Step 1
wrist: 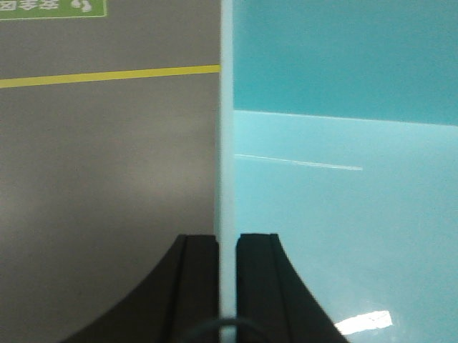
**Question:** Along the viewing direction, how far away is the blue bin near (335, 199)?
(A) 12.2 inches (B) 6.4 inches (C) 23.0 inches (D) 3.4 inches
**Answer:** A

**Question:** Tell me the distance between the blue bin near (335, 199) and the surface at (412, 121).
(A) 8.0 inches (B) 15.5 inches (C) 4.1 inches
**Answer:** A

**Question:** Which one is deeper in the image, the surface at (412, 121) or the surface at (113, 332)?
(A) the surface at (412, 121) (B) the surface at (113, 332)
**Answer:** A

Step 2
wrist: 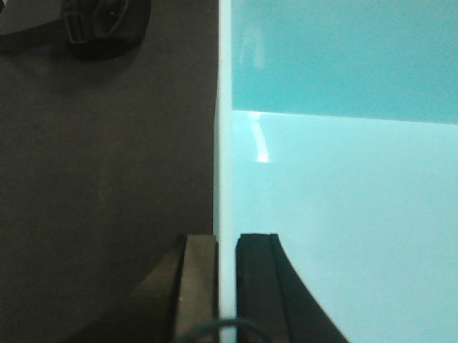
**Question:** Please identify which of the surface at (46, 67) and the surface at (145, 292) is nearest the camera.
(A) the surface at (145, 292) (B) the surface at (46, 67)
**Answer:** A

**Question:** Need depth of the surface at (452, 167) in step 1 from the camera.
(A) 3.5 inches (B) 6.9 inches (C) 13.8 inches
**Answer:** C

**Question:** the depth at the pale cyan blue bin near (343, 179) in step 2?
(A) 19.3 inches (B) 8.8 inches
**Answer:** B

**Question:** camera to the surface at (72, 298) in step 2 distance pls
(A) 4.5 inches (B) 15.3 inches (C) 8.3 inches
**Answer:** B

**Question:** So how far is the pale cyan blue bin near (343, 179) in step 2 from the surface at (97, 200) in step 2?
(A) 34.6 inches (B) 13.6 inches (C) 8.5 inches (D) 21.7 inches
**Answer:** B

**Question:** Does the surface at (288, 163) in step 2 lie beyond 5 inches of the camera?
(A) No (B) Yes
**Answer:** B

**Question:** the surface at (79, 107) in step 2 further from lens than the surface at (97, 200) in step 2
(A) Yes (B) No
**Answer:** A

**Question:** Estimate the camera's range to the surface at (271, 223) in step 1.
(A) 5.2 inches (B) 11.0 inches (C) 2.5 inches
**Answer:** B

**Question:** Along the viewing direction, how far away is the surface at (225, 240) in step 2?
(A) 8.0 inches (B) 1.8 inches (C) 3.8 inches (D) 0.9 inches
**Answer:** C

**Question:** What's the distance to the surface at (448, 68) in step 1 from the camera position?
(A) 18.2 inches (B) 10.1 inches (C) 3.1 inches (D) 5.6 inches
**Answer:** B

